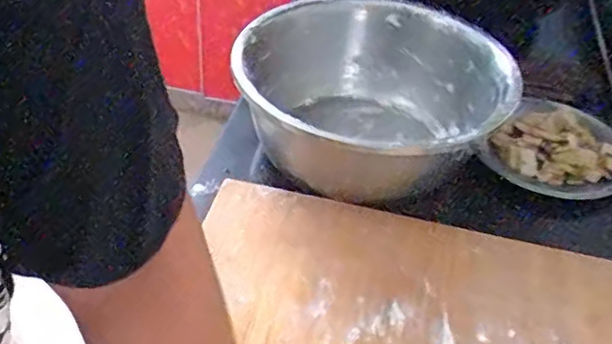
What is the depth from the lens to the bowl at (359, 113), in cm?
76.9
